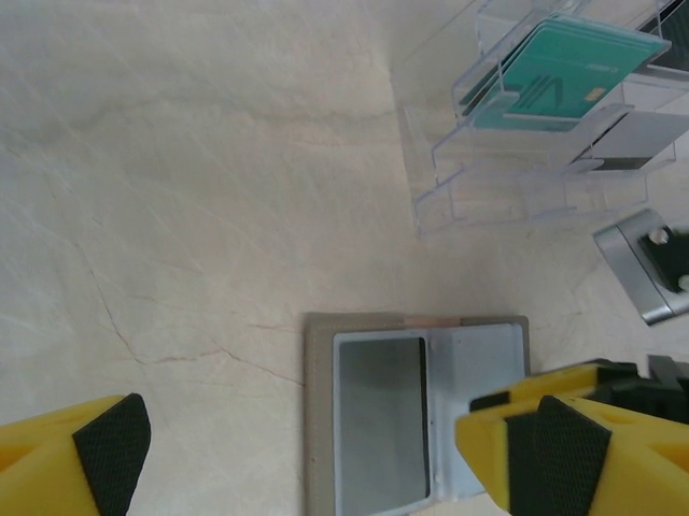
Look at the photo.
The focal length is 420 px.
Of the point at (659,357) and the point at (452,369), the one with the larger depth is the point at (452,369).
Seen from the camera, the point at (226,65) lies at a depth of 21 cm.
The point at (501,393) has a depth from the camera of 21 cm.
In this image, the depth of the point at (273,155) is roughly 21 cm.
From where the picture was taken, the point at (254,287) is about 20 cm away.
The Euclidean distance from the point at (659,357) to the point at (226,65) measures 25 cm.
